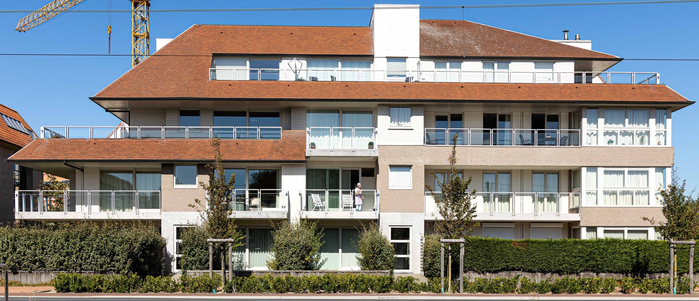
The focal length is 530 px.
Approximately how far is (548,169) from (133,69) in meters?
21.3

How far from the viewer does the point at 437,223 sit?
20.4 m

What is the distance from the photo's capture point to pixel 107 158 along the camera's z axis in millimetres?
23844

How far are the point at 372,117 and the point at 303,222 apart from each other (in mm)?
6649

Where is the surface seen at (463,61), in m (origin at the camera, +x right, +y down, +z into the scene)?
(6.06, -4.74, 28.17)

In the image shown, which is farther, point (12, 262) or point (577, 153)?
point (577, 153)

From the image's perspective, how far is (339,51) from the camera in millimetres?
28188

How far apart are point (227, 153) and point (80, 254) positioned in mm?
7237

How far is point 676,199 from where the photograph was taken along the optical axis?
19.9 meters

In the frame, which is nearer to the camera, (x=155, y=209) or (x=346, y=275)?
(x=346, y=275)

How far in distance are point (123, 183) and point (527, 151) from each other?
764 inches

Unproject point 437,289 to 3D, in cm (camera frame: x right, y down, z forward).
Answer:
(316, 497, 1897)

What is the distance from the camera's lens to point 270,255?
25.1 m

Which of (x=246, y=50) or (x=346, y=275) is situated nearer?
(x=346, y=275)

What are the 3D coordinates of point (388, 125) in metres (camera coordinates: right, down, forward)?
(1.89, -1.21, 25.45)

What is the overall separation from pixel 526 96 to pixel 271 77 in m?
12.5

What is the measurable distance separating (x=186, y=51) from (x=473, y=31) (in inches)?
636

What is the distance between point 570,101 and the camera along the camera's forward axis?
978 inches

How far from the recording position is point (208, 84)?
25.7 meters

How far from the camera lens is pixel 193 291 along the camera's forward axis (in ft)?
61.8

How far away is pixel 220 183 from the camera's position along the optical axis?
64.0 ft
